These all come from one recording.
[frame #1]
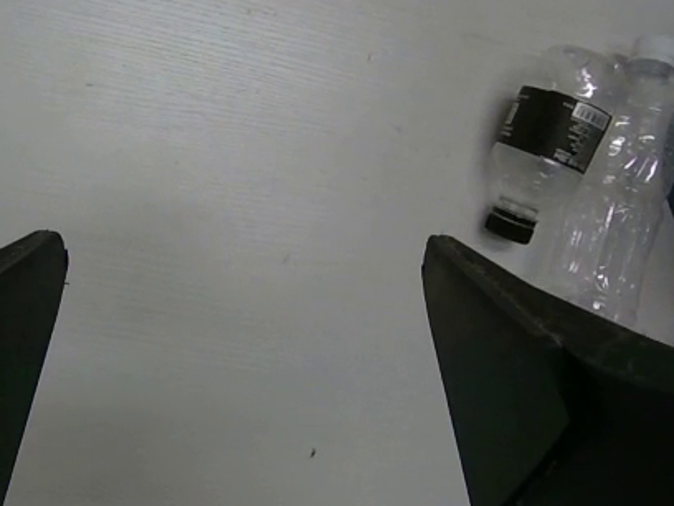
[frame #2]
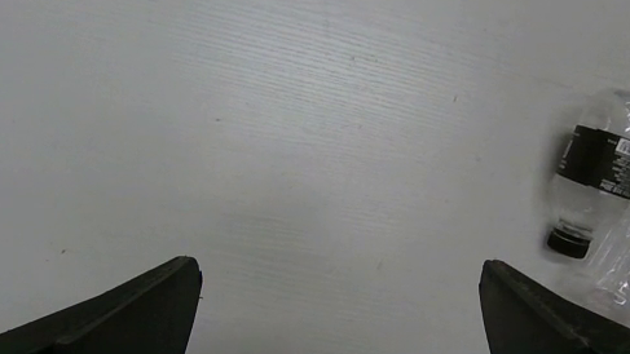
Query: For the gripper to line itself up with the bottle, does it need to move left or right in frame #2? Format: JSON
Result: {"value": "right"}
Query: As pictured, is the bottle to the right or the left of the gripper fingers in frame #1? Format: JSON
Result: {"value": "right"}
